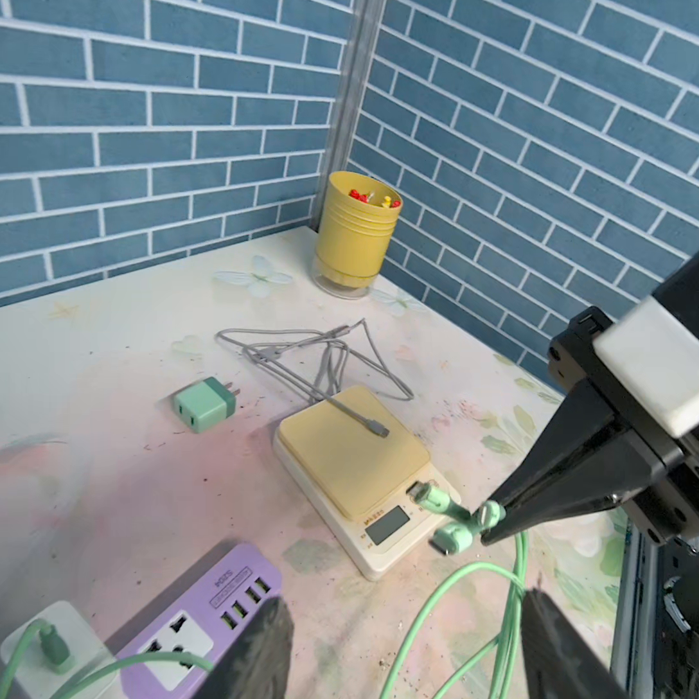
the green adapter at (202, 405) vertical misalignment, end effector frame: 14.9 cm down
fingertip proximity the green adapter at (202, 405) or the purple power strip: the purple power strip
